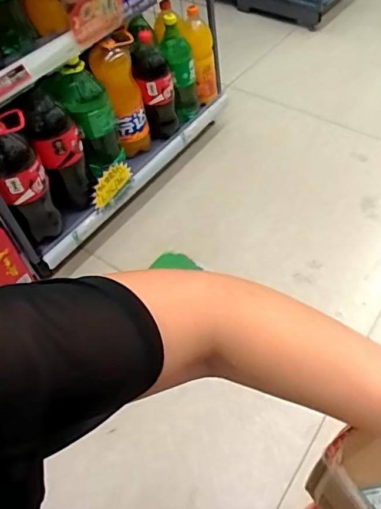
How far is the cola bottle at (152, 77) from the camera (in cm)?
123.3
